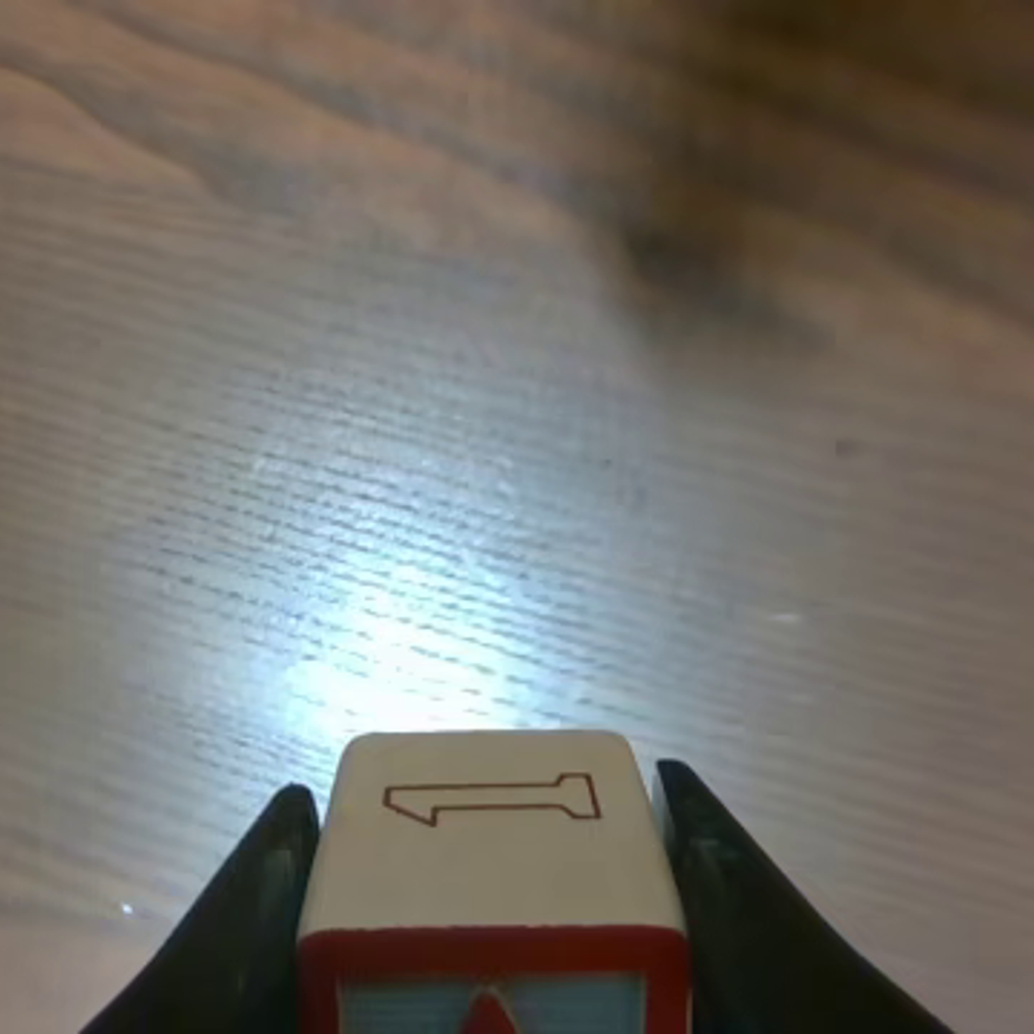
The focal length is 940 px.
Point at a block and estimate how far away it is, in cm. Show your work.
Location: (489, 909)
Opposite edges: (311, 883), (673, 883)
Apparent span = 673 - 311 = 362 px
Physical span ≈ 2.9 cm
Depth = focal length · physical span / apparent span = 940 · 2.9 / 362 = 7.5 cm
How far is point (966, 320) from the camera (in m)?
0.162
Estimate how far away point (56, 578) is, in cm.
20.8
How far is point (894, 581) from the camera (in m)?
0.178
